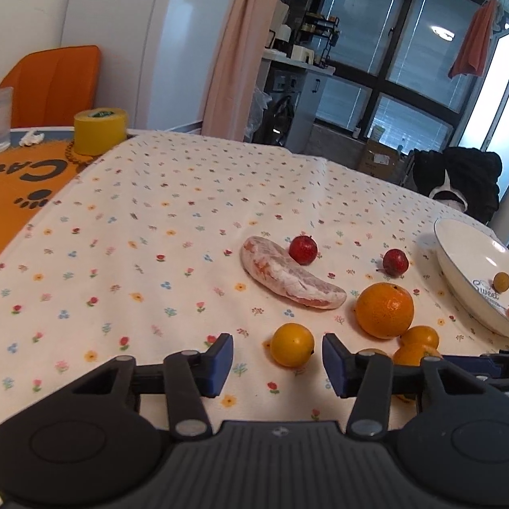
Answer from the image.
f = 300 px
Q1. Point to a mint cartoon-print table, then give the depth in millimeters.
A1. I don't see any mint cartoon-print table in this image.

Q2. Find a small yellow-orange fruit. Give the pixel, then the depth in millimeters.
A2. 292,345, 165 mm

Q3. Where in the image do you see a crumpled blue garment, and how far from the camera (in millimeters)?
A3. The camera can't see the crumpled blue garment from here.

